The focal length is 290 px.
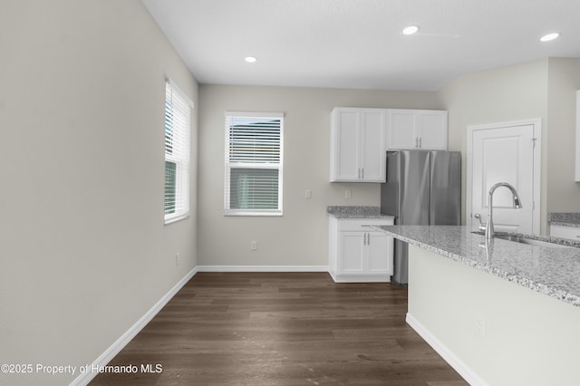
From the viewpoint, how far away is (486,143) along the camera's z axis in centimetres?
380

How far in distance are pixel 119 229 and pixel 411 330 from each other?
2.53 meters

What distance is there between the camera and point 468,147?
3.95 metres

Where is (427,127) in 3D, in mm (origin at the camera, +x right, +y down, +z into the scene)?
(1982, -948, 4258)

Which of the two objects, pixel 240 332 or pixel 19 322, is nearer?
pixel 19 322

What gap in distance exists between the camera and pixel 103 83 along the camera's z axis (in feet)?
6.35

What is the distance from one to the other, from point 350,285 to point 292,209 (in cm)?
135

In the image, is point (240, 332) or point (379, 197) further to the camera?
point (379, 197)

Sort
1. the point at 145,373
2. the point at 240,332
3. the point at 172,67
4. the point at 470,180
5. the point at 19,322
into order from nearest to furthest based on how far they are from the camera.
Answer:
the point at 19,322
the point at 145,373
the point at 240,332
the point at 172,67
the point at 470,180

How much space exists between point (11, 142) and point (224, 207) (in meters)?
3.15

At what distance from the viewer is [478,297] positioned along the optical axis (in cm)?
185

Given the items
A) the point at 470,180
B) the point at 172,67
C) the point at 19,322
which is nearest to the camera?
the point at 19,322

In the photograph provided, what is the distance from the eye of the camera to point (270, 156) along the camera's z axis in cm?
444

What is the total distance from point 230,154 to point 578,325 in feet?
13.0

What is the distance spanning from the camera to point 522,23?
8.90 ft

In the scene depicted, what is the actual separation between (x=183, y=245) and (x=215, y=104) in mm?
2074

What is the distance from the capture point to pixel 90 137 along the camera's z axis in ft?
5.89

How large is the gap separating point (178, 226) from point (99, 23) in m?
2.16

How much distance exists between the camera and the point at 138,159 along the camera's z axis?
2.43 metres

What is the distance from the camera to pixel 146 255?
2598mm

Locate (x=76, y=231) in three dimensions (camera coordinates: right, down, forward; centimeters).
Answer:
(-121, 22, 168)

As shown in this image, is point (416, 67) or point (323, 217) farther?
point (323, 217)

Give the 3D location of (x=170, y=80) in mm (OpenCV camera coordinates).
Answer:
(-1254, -1187, 3104)
